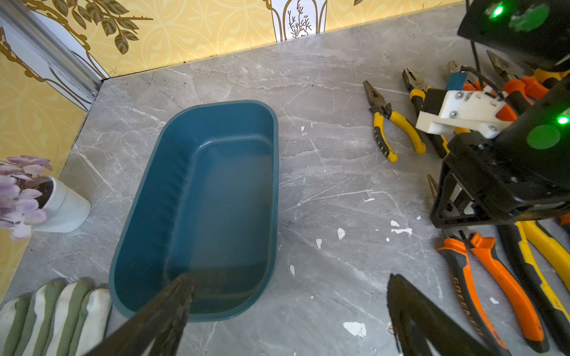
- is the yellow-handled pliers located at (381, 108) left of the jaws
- No
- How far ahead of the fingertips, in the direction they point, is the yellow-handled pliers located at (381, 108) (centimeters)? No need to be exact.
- Roughly 26cm
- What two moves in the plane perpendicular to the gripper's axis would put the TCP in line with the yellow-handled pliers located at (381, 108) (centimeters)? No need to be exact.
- Right by 15cm; up by 3cm
